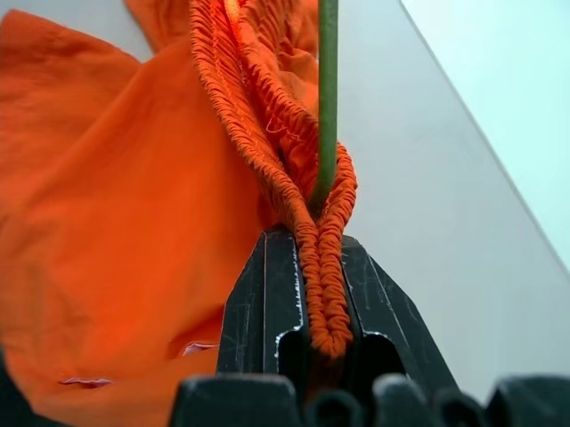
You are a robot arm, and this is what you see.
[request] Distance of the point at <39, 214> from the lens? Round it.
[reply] 18 cm
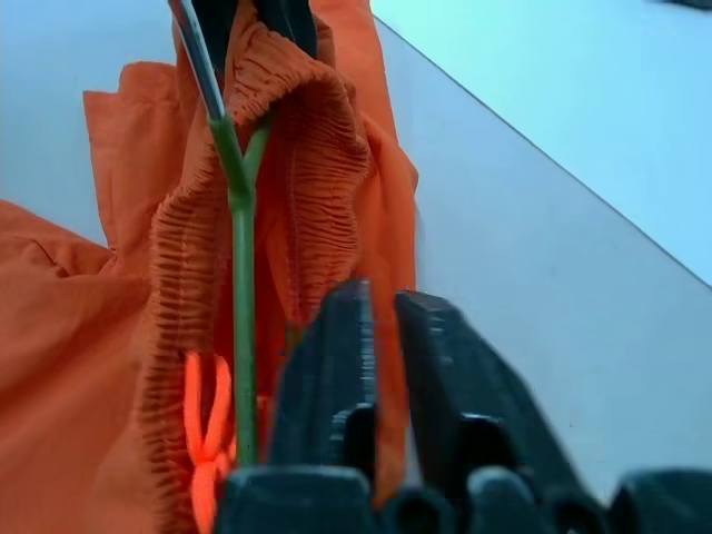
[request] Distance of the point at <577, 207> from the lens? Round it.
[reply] 32 cm
